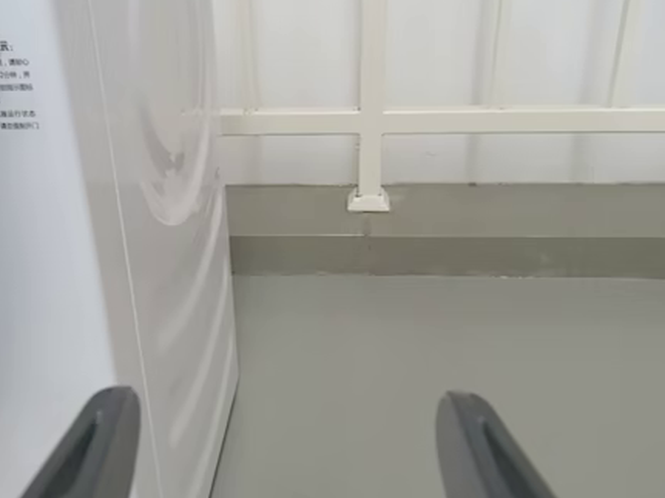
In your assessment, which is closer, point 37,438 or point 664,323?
point 37,438

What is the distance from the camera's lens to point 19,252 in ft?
1.422

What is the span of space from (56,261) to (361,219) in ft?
2.952

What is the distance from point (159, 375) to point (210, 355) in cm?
19.9

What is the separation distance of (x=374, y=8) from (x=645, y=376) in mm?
655

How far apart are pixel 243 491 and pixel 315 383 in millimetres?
223

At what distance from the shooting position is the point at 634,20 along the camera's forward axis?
3.990 feet

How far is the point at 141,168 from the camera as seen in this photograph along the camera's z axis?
0.522 metres

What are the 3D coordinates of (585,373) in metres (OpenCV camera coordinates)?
(0.325, 0.162, 1.011)

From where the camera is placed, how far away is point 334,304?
1.191m

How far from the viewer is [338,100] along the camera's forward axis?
1.289 m

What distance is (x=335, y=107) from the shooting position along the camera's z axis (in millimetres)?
1294

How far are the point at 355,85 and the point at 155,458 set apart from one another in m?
0.861

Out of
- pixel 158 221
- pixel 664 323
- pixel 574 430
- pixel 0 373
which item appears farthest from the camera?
pixel 664 323

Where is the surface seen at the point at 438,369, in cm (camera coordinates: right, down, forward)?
(14.0, 15.9, 101.7)

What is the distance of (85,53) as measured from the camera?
415mm

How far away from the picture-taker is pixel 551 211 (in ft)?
4.423

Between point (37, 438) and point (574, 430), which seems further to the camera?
point (574, 430)

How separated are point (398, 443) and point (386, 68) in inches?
25.91

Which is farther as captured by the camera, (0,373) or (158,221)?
(158,221)

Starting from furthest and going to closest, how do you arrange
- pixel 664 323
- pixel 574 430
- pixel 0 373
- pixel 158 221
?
pixel 664 323, pixel 574 430, pixel 158 221, pixel 0 373

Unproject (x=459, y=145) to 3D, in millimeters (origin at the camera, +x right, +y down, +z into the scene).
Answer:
(226, -186, 1408)

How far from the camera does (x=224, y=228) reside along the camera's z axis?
0.827m
